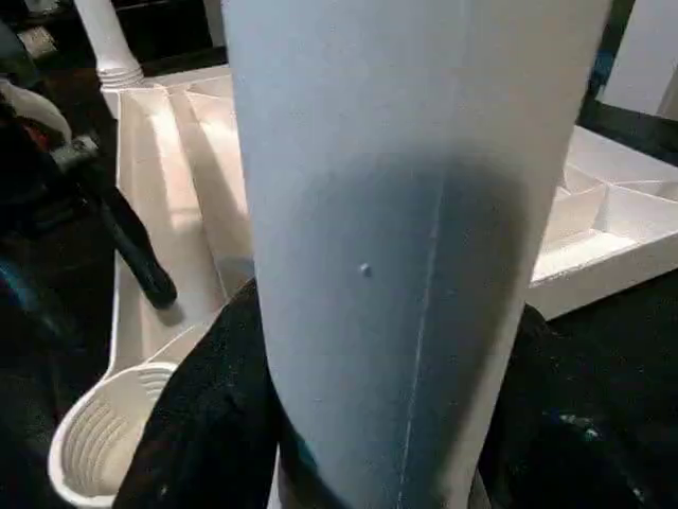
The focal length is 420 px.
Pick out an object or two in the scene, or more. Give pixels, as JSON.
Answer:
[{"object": "empty socket", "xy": [102, 445]}]

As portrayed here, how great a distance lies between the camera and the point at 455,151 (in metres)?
0.04

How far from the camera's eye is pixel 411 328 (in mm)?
55

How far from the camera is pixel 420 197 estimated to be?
0.155ft

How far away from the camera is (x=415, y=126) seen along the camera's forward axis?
0.04 meters

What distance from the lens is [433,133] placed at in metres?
0.04

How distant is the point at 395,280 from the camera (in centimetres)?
5.2
